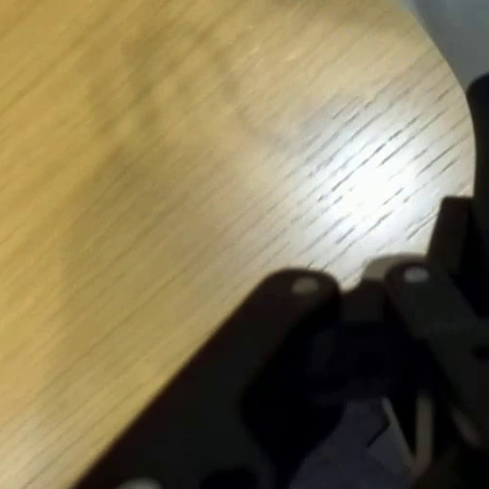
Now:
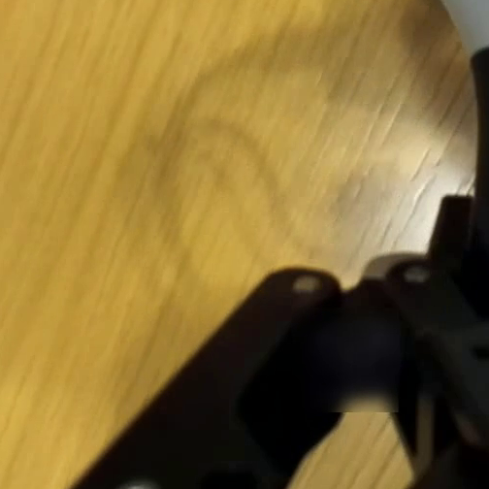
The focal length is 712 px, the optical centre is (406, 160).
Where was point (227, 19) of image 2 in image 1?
[288, 38]
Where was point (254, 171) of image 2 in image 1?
[265, 154]
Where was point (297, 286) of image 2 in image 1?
on the gripper
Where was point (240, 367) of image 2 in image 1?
on the gripper
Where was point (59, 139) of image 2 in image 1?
[111, 69]
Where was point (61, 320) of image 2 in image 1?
[55, 207]
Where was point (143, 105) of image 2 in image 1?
[194, 72]
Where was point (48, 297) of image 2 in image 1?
[50, 185]
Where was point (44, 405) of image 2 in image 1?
[12, 266]
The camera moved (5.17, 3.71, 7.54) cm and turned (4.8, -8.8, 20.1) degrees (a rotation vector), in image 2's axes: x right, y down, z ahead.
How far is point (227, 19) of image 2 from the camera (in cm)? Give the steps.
In image 1: (288, 38)
Lens distortion: small
Corrected for the turn = (288, 38) rotated by (-4.8, 8.8, -20.1) degrees = (373, 127)
Parallax in x = 373 - 227 = 146 px
Pixels from centre = 373 - 406 = -33 px
Depth = (focal length · move right - pixels from centre · move ahead) / parallax = (712 · 5.17 - (-33) · 7.54) / 146 = (3681.04 - (-248.82)) / 146 = 3929.86 / 146 = 26.9 cm
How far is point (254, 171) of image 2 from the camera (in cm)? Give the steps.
In image 1: (265, 154)
Lens distortion: small
Corrected for the turn = (265, 154) rotated by (-4.8, 8.8, -20.1) degrees = (390, 242)
Parallax in x = 390 - 254 = 136 px
Pixels from centre = 390 - 406 = -16 px
Depth = (focal length · move right - pixels from centre · move ahead) / parallax = (712 · 5.17 - (-16) · 7.54) / 136 = (3681.04 - (-120.64)) / 136 = 3801.68 / 136 = 28.0 cm
